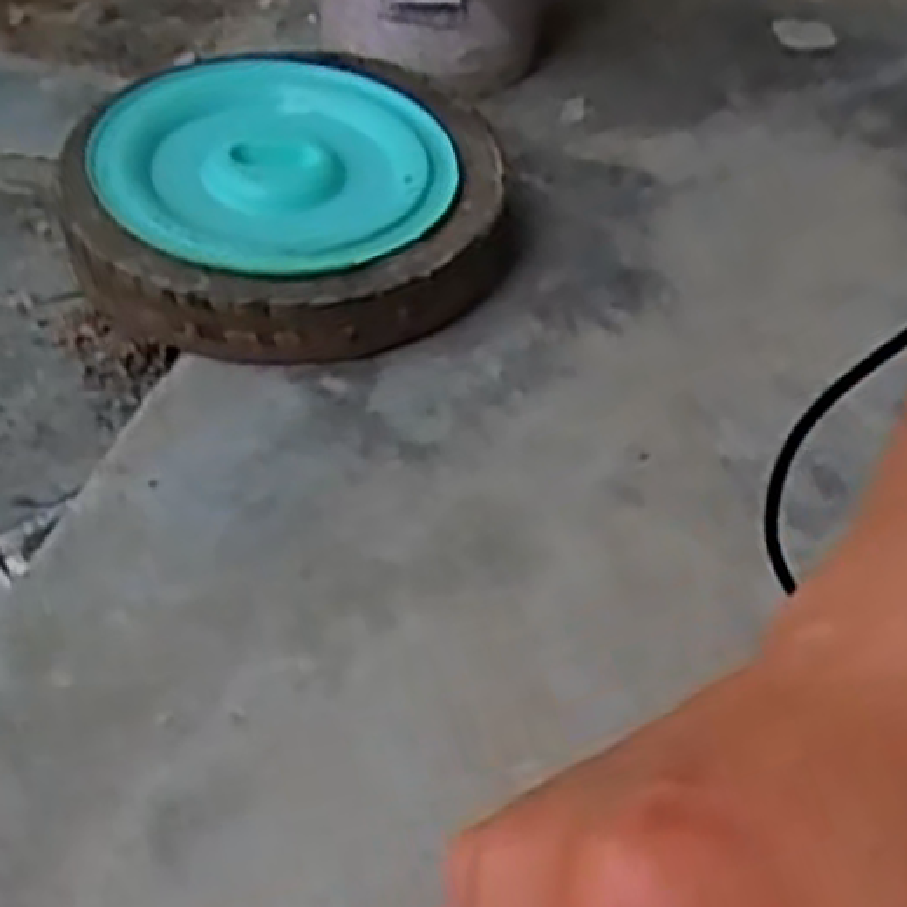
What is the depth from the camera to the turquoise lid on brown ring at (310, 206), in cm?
128.3
